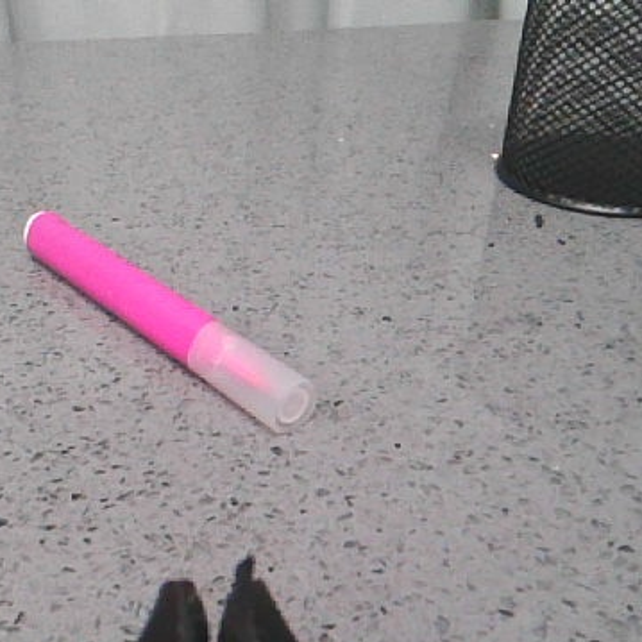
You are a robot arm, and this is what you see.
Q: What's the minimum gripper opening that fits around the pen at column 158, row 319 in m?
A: 0.016
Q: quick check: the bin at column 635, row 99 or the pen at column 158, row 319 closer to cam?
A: pen
